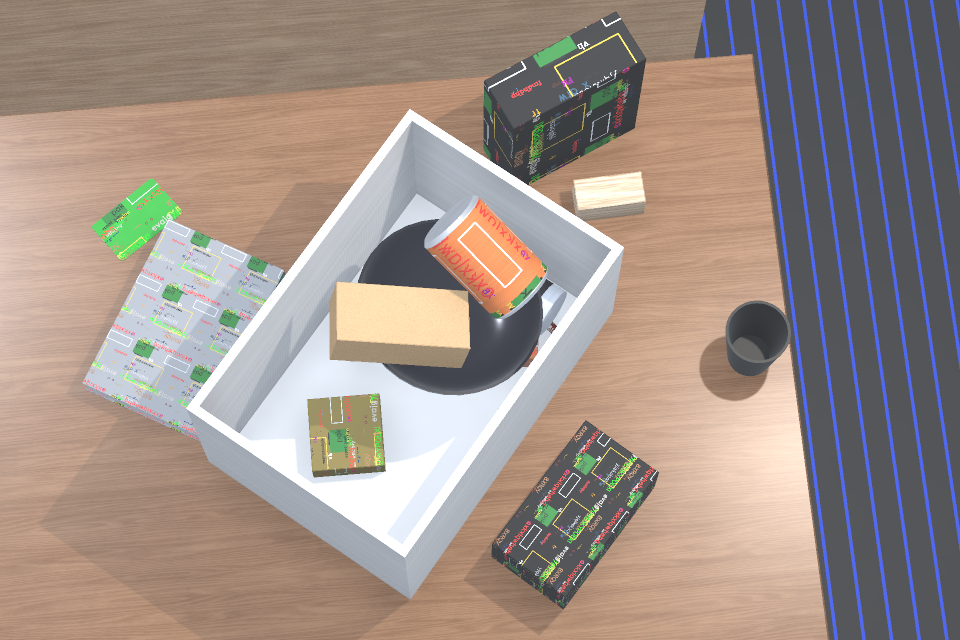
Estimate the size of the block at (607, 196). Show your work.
Physical span ~ 7.5 cm
Opposite edges: (574, 200), (643, 192)
Span in pixels = sqrt((643 - 574)**2 + (200 - 192)**2) = 69 px
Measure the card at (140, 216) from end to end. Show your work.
Physical span ~ 8.4 cm
Opposite edges: (107, 243), (167, 195)
Span in pixels = sqrt((167 - 107)**2 + (243 - 195)**2) = 77 px
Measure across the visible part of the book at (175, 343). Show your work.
Physical span ~ 20.6 cm
Opposite edges: (139, 413), (227, 245)
Span in pixels = sqrt((227 - 139)**2 + (413 - 245)**2) = 190 px
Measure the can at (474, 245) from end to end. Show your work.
Physical span ~ 12.0 cm
Opposite edges: (444, 215), (528, 299)
Span in pixels = sqrt((528 - 444)**2 + (299 - 215)**2) = 119 px
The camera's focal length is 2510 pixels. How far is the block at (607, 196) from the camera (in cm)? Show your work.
Distance from the camera = focal length * physical span / span in pixels = 2510 * 7.5 / 69 = 272.8 cm
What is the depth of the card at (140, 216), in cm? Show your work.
Distance from the camera = focal length * physical span / span in pixels = 2510 * 8.4 / 77 = 273.8 cm
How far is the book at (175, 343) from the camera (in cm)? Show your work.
Distance from the camera = focal length * physical span / span in pixels = 2510 * 20.6 / 190 = 272.1 cm
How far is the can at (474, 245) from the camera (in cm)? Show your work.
Distance from the camera = focal length * physical span / span in pixels = 2510 * 12.0 / 119 = 253.1 cm
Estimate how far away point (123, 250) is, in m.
2.720
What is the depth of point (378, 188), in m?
2.571
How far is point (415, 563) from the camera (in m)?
2.488
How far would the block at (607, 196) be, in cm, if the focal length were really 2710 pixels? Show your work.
Distance from the camera = focal length * physical span / span in pixels = 2710 * 7.5 / 69 = 294.6 cm
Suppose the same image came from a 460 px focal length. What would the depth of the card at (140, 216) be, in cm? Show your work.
Distance from the camera = focal length * physical span / span in pixels = 460 * 8.4 / 77 = 50.2 cm
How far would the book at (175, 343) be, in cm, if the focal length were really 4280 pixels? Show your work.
Distance from the camera = focal length * physical span / span in pixels = 4280 * 20.6 / 190 = 464.0 cm
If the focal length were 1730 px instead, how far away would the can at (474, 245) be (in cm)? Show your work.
Distance from the camera = focal length * physical span / span in pixels = 1730 * 12.0 / 119 = 174.5 cm
